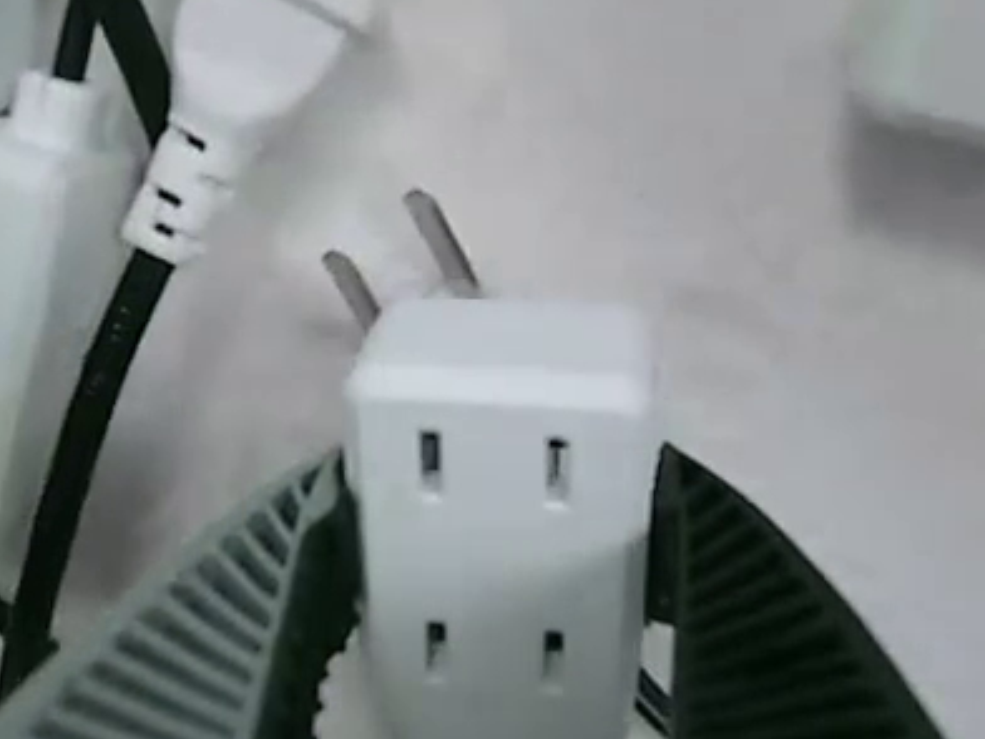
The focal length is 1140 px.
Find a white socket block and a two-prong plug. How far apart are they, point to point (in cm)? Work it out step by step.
White socket block: pixel (503, 418), depth ≈ 10.8 cm
Two-prong plug: pixel (265, 16), depth ≈ 12.4 cm
Difference across the image ≈ 4.8 cm
Depth difference = 12.4 - 10.8 = 1.6 cm
Straight-line distance = √(difference across the image² + depth difference²) = √(4.8² + 1.6²) = 5.1 cm
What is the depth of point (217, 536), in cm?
11.0
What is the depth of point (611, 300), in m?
0.134
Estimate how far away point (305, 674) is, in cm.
9.8
